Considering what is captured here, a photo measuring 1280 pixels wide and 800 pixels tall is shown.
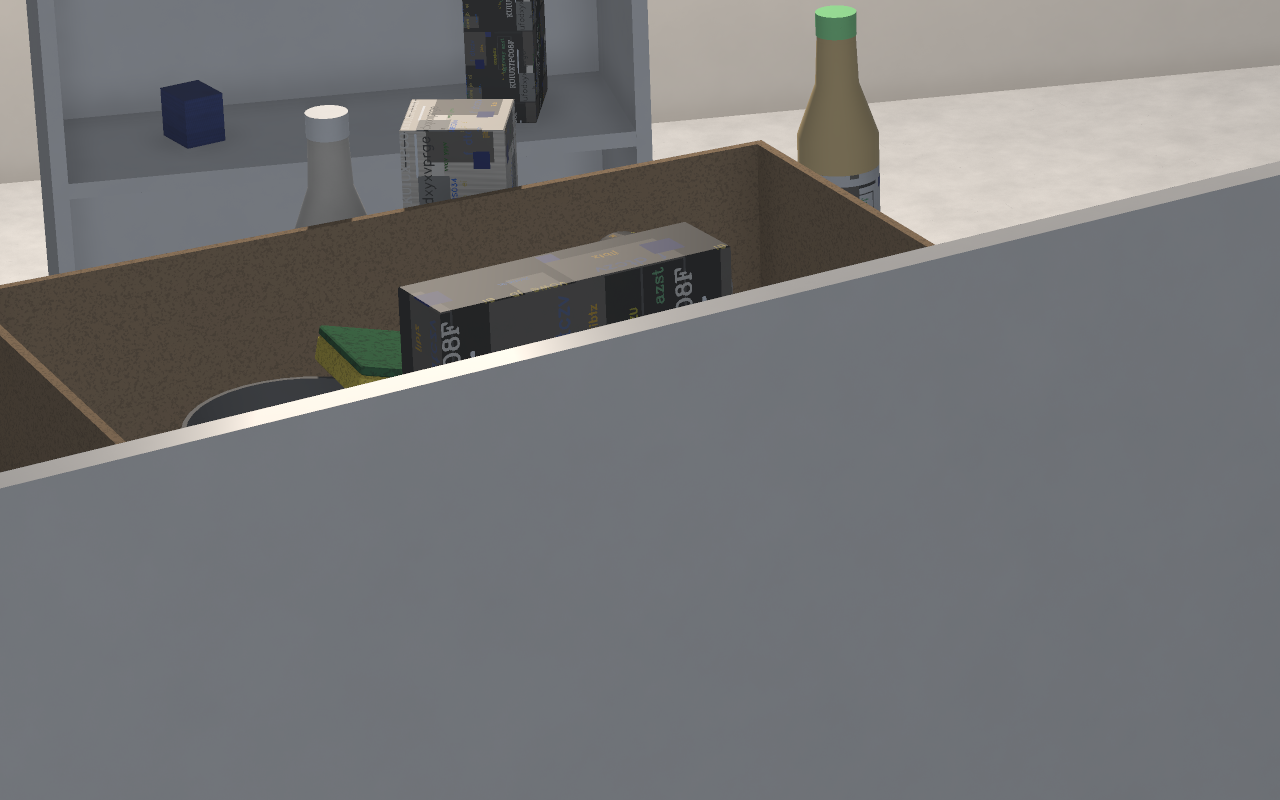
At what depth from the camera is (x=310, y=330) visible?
338.7cm

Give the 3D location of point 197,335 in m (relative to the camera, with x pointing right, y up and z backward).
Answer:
(-0.300, 0.044, -3.350)

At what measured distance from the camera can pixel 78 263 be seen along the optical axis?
4.706m

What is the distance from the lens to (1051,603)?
298.7cm

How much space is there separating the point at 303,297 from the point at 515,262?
0.503m

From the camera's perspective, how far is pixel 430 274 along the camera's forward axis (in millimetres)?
3414

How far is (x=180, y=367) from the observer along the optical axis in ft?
10.997

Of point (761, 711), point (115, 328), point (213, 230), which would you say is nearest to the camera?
point (761, 711)

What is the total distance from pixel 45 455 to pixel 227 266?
0.250 metres

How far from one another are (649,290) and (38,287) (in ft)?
1.852

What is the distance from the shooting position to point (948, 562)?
2.935m

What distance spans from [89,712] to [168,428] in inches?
28.47

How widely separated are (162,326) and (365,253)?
0.152 m

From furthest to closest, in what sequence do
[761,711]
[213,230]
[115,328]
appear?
[213,230], [115,328], [761,711]

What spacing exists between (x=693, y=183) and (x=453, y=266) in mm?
189

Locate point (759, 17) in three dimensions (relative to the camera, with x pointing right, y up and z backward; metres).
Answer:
(0.156, 0.499, -6.440)

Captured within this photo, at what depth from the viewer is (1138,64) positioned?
6.566 meters

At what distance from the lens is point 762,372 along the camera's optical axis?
282.0 cm

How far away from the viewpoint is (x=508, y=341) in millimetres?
2854

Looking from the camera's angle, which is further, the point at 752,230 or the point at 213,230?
the point at 213,230

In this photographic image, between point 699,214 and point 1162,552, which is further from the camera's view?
point 699,214

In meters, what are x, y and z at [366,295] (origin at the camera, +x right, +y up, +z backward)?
(-0.188, 0.072, -3.397)
